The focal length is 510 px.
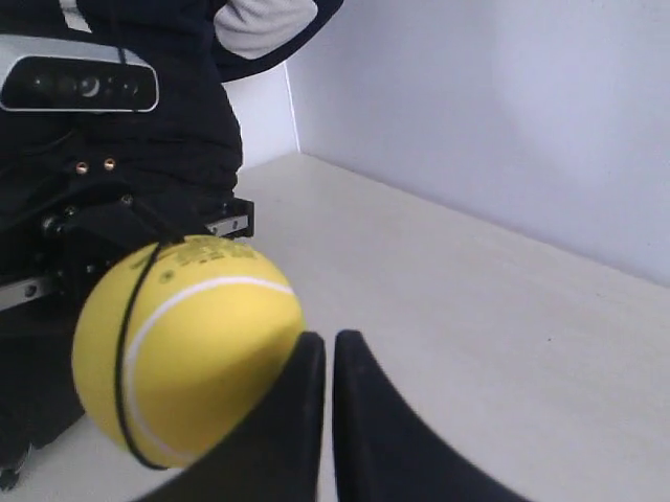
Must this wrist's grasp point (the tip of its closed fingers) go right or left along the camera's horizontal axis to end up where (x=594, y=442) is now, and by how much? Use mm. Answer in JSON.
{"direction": "right", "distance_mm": 189}

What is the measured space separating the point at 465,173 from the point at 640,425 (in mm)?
413

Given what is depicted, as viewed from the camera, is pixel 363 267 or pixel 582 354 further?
pixel 363 267

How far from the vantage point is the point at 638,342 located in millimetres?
459

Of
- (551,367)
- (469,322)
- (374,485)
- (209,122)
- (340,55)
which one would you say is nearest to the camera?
(374,485)

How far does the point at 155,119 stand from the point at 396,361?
33.5 centimetres

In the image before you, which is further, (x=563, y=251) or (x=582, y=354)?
(x=563, y=251)

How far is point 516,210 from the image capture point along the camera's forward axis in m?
0.670

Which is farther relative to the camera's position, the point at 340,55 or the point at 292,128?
the point at 292,128

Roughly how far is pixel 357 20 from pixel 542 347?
579 mm

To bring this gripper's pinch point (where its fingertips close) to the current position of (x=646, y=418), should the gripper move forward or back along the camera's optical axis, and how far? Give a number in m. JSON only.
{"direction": "forward", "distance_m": 0.267}

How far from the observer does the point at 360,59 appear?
0.848 meters

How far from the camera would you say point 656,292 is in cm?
51.7

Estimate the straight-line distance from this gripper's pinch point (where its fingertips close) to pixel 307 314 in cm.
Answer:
46.3

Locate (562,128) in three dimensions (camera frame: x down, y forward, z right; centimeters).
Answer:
(-11.2, 57.5, 25.3)

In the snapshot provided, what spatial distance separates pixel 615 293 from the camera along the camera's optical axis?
0.528 m

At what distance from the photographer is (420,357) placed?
1.600ft

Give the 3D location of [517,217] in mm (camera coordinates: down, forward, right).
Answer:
(-16, 672, 239)

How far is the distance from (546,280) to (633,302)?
86mm

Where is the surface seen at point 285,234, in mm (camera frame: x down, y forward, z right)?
(8, 772, -72)

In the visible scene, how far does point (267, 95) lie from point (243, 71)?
1.129ft

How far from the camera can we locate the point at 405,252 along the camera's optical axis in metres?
0.670

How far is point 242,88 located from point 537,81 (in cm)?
62.6

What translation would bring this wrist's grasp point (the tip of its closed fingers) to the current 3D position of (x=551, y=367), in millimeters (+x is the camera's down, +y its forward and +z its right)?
(88, 331, 189)

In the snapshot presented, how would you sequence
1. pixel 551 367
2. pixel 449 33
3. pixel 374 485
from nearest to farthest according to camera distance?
pixel 374 485 < pixel 551 367 < pixel 449 33

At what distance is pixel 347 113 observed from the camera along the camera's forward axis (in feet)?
3.072

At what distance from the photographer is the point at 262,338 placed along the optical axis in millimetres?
117
